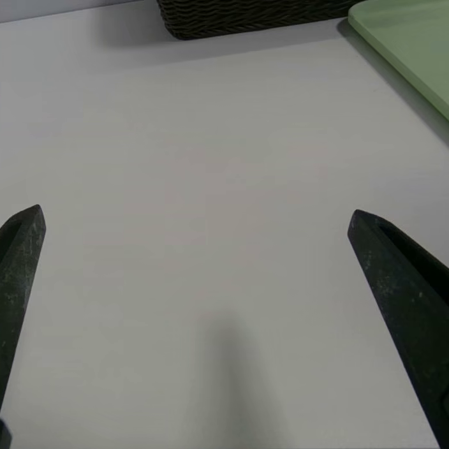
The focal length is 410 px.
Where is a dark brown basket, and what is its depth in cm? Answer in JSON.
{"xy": [197, 18], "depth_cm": 41.0}
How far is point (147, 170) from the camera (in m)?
0.28
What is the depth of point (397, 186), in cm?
24.2
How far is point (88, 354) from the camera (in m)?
0.19
